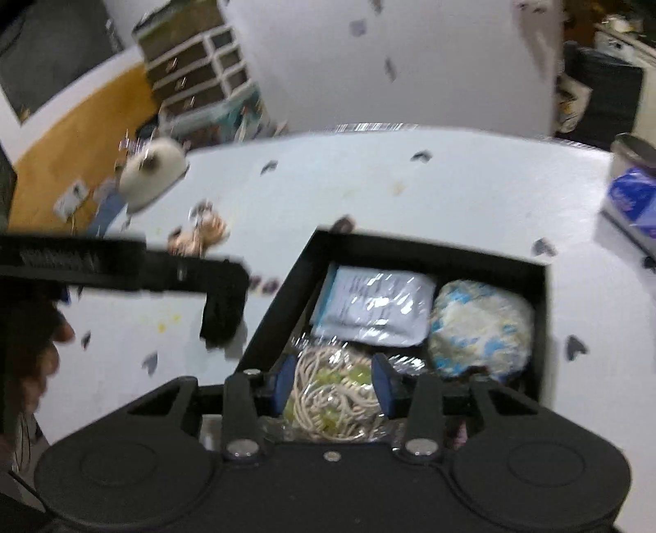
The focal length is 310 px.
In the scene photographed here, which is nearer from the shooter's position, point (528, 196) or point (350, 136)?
point (528, 196)

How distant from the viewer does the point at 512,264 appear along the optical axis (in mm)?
200

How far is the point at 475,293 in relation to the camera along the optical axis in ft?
0.70

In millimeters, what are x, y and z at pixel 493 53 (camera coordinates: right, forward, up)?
(512, 669, 746)

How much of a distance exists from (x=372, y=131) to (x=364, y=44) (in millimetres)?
640

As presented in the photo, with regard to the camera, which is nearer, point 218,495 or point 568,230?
point 218,495

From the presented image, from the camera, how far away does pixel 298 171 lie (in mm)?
463

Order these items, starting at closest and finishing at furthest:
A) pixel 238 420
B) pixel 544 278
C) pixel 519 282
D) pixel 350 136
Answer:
pixel 238 420 < pixel 544 278 < pixel 519 282 < pixel 350 136

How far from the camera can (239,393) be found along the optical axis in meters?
0.08

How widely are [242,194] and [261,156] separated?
0.391 ft

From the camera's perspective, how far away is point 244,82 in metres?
0.97

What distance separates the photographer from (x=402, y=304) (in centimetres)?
23.9

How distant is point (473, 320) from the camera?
0.654 ft

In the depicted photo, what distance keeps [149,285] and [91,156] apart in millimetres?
1346

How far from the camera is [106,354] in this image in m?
0.34

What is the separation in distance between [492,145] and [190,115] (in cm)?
107.0

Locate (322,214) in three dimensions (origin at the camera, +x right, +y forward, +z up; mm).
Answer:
(-17, 383, 89)

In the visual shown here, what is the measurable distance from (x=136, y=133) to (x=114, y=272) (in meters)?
1.45

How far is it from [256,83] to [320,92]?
284mm

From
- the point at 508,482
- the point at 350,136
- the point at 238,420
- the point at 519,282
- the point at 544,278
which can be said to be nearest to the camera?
the point at 508,482

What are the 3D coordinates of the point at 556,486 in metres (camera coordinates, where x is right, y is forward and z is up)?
(0.041, 0.035, -0.037)

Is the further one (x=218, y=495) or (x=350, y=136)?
(x=350, y=136)

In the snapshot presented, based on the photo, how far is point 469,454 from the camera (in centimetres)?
5.0
